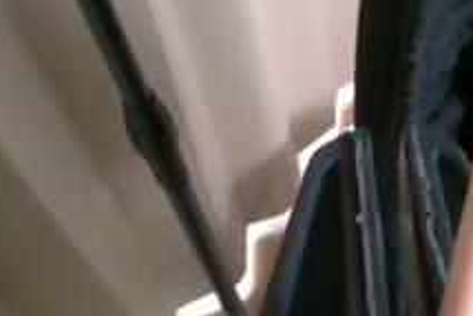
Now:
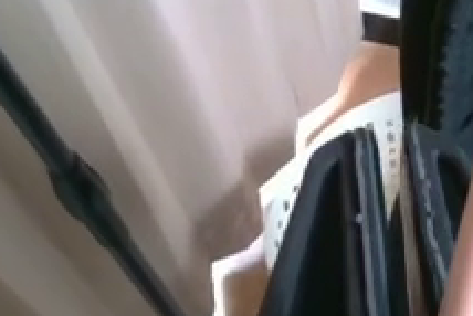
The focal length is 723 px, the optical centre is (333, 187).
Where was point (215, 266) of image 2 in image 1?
[250, 228]
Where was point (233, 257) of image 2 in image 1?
[267, 221]
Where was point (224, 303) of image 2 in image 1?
[254, 266]
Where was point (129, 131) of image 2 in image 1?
[186, 78]
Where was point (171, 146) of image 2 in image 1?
[223, 100]
